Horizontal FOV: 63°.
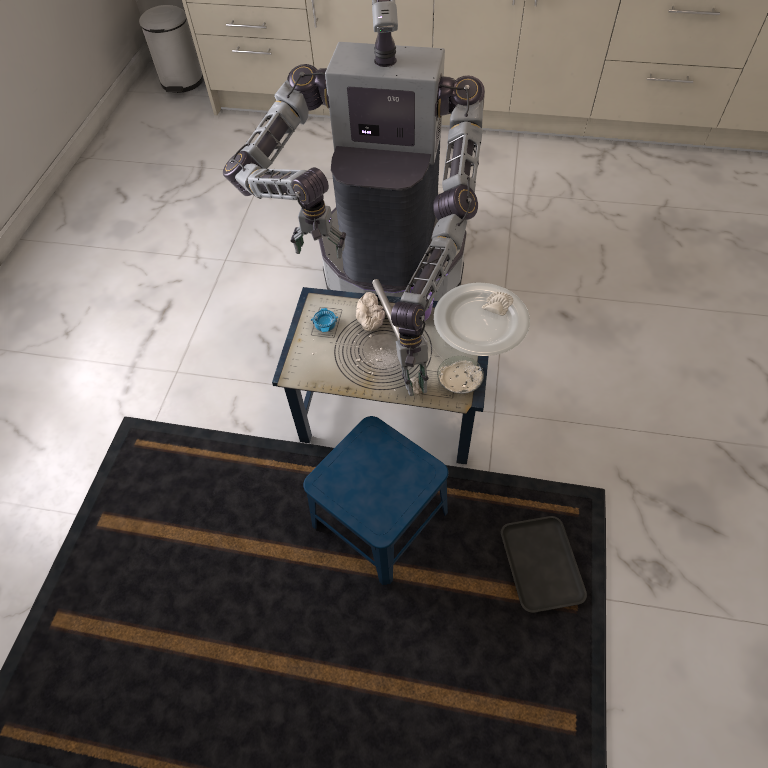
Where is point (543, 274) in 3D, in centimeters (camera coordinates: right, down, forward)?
(69.0, -47.4, 271.0)

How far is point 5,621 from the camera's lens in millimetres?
1957

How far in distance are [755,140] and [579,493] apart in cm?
217.8

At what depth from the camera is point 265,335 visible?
2570 millimetres

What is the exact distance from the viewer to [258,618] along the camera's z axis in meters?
1.932

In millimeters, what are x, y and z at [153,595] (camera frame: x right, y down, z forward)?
(-729, 669, 1982)

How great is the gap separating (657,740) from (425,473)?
95.9cm

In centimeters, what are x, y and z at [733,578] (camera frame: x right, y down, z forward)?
(109.1, 60.7, 195.6)

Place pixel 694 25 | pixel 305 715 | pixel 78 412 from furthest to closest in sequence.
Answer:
pixel 694 25 → pixel 78 412 → pixel 305 715

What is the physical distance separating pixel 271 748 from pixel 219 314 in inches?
64.32

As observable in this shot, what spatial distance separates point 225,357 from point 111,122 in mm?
1858

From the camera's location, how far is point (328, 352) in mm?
1980

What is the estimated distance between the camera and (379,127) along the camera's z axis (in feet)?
6.562

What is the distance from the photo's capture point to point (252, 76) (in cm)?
323.3

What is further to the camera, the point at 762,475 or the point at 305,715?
the point at 762,475

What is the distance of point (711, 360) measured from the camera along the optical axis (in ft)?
7.957

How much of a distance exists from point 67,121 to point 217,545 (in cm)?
242.1

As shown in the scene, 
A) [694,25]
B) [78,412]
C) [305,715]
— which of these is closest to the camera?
[305,715]

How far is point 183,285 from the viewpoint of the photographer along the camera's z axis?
108.08 inches

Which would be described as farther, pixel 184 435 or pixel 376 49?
pixel 184 435

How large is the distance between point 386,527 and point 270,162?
1171 mm

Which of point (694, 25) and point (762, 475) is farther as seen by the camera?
point (694, 25)

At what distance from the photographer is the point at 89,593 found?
1.993 m
